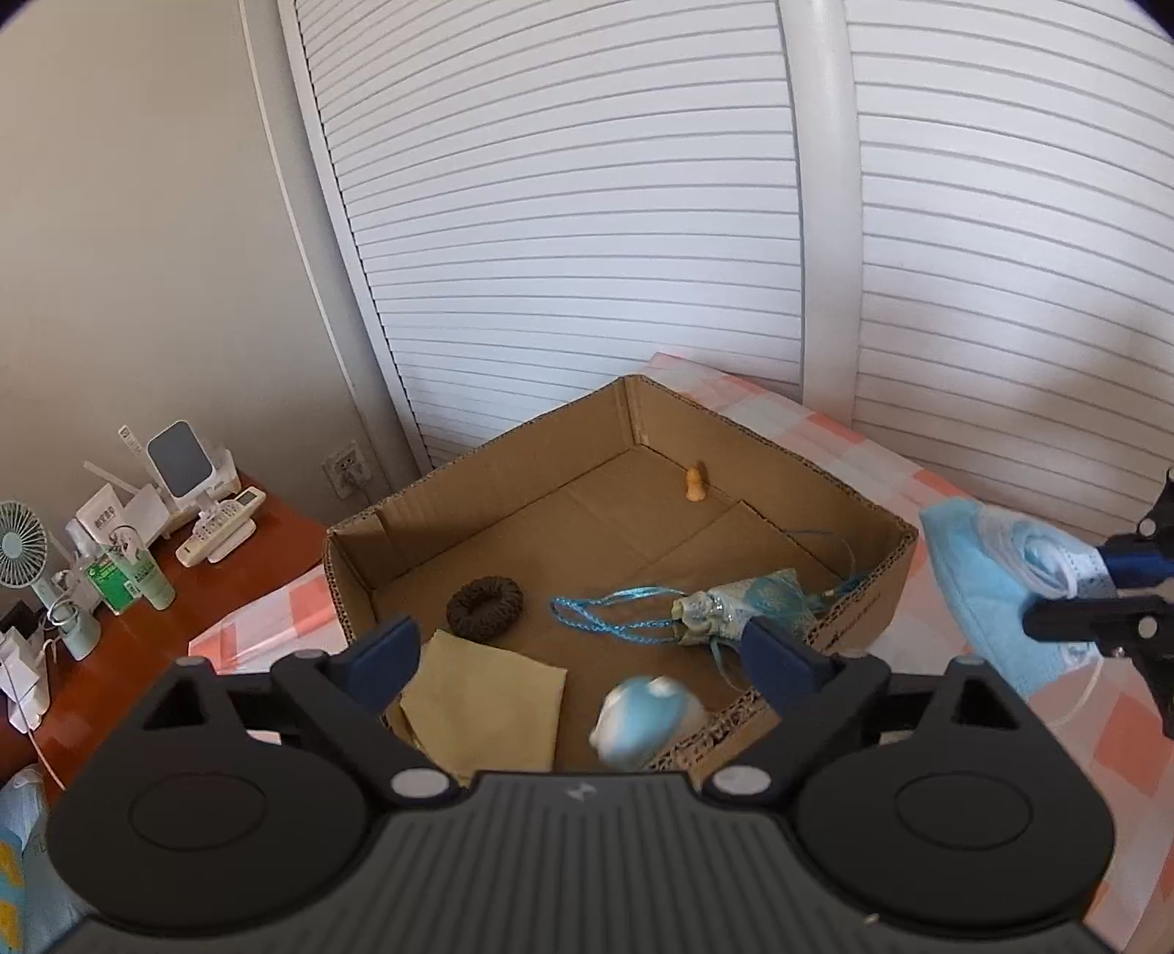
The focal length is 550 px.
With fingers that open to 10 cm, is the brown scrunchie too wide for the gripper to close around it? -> Nope.
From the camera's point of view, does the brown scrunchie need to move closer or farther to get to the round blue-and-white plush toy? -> Closer.
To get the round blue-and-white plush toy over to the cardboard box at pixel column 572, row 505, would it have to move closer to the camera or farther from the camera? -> Farther.
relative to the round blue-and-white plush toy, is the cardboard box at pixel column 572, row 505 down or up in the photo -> Up.
